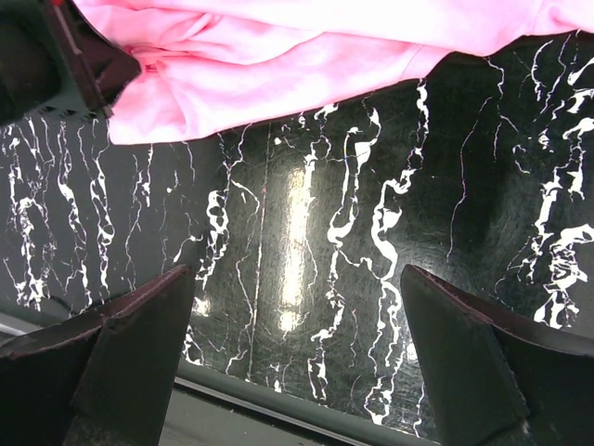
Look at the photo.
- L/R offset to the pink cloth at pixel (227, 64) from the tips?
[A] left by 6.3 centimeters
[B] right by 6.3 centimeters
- [A] left by 6.3 centimeters
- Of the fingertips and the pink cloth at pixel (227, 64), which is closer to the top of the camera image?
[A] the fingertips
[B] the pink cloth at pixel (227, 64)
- [B] the pink cloth at pixel (227, 64)
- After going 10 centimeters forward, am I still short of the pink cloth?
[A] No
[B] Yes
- [B] Yes
